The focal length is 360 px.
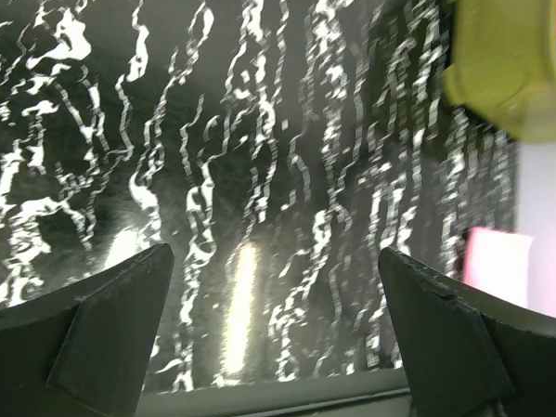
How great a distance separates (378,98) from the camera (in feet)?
1.697

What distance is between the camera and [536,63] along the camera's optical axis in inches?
19.78

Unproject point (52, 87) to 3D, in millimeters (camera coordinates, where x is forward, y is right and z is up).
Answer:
(285, -179, 96)

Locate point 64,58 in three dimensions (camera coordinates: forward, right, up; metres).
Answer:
(0.290, -0.173, 0.122)

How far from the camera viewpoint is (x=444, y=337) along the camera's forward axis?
93 mm

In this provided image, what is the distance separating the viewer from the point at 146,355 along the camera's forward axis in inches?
4.90

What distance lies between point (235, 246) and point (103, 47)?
21.8cm

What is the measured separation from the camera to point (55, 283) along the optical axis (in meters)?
0.285

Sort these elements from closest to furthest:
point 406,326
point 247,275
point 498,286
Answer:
point 406,326 < point 247,275 < point 498,286

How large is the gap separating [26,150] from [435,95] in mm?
584

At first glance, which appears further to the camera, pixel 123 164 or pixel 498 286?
pixel 498 286

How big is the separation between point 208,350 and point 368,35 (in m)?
0.458

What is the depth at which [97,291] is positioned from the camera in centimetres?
9.2

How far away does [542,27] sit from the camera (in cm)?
48.5

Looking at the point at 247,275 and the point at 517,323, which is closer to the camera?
the point at 517,323

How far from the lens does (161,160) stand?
0.336 metres

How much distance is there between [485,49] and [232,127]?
44.8cm

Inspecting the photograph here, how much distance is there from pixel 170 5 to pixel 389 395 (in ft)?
1.867

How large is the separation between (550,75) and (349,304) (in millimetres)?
424

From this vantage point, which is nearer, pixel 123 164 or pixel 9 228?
pixel 9 228

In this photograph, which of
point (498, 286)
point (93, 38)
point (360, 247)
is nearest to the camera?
point (93, 38)

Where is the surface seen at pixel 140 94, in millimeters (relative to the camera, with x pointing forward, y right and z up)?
(325, -124, 103)

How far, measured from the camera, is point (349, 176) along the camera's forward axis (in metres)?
0.480
